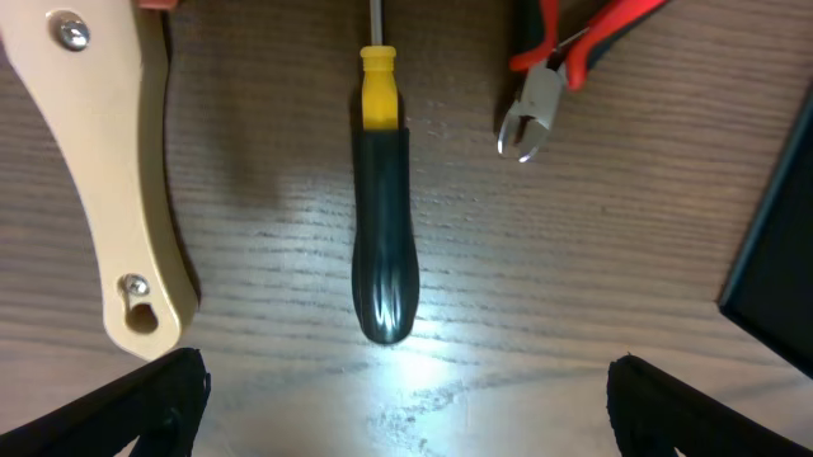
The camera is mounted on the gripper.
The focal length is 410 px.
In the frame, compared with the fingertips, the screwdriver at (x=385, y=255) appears higher.
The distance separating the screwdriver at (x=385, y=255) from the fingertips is 4.6 centimeters.
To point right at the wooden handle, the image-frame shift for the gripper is up.
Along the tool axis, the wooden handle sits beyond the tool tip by 4.9 centimeters.
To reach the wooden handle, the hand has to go left.
